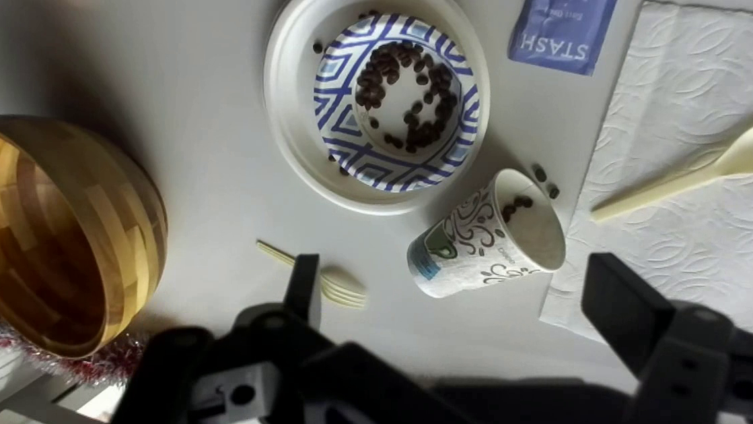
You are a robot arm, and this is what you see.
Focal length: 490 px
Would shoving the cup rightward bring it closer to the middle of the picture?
no
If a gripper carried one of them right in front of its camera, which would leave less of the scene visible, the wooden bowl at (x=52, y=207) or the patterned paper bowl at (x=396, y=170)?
the wooden bowl
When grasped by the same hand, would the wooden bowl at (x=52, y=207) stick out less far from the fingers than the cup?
no
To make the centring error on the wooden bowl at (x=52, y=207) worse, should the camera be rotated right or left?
right
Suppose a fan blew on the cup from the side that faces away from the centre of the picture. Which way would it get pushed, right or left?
left
